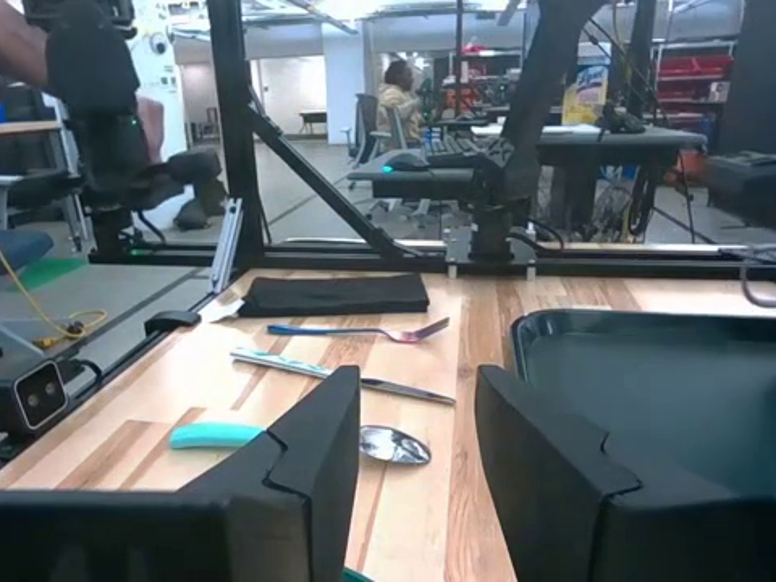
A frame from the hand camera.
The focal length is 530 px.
Swiping the knife @ column 256, row 356 away from the gripper: left or right, from the camera's view? Return JSON. Answer: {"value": "left"}
If the wrist camera were rolled a full turn about its viewing axis before the shot, which side of the spoon @ column 388, row 445 would the knife @ column 256, row 356 appear on, left or right? Return JSON. Answer: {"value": "left"}
